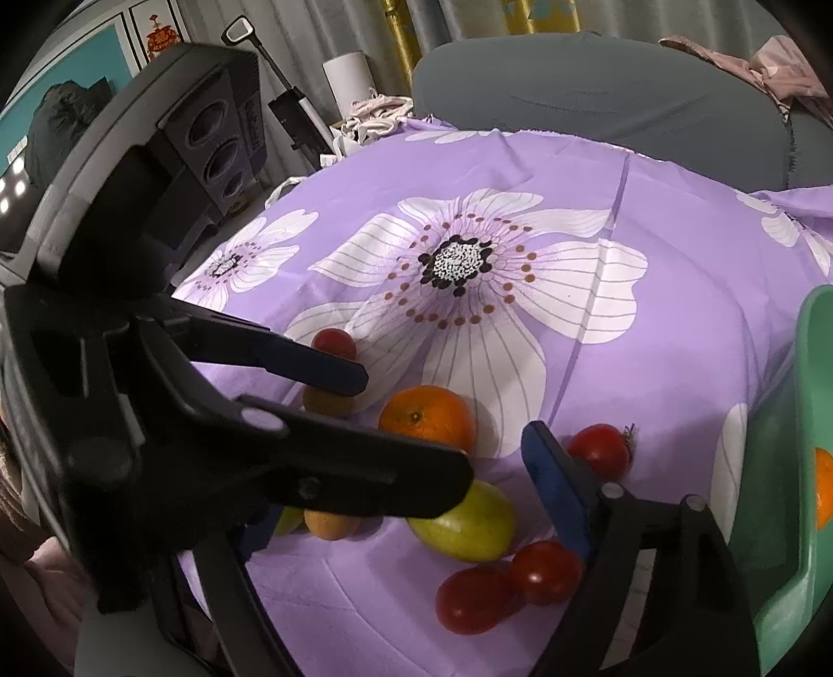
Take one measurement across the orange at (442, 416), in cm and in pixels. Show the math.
Physical size: about 3.8 cm
Edge pixels: (388, 402), (475, 425)
Size in pixels = sqrt((475 - 388)^2 + (425 - 402)^2) = 90 px
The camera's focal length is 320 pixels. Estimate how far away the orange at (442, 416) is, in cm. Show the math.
Depth = focal length * physical size / size in pixels = 320 * 3.8 / 90 = 13.5 cm
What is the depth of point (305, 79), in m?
1.09
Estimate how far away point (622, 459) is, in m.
0.10
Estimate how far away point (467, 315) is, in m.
0.19
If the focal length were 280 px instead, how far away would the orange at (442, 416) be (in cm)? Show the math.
Depth = focal length * physical size / size in pixels = 280 * 3.8 / 90 = 11.8 cm
